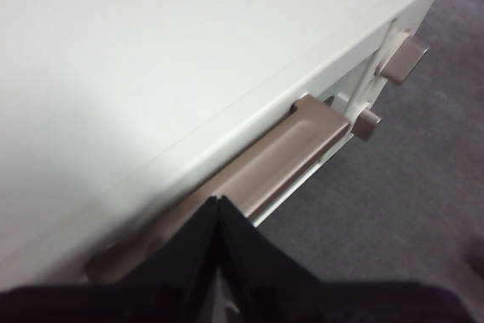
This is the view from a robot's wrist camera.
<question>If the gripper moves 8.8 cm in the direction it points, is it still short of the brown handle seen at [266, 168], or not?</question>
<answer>No</answer>
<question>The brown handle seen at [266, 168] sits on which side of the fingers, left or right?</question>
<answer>Right</answer>
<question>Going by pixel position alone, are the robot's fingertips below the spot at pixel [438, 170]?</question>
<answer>Yes</answer>
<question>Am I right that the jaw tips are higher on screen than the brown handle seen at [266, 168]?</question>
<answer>No</answer>
